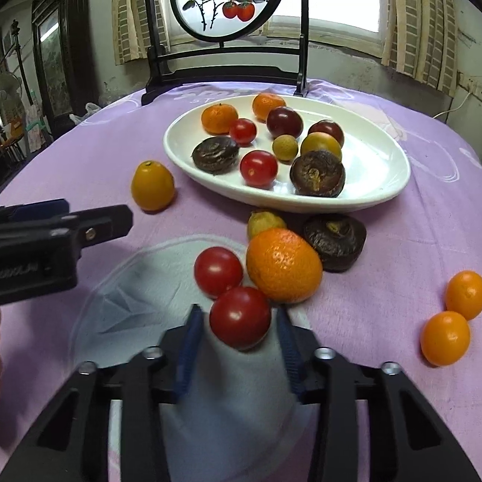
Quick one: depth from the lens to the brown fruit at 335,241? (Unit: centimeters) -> 13.3 cm
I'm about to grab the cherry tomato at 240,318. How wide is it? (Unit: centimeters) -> 3.1 cm
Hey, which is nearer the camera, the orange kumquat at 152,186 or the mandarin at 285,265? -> the mandarin
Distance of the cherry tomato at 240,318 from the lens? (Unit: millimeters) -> 102 mm
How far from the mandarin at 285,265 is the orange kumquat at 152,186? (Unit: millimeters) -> 118 mm
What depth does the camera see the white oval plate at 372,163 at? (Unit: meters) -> 0.206 m
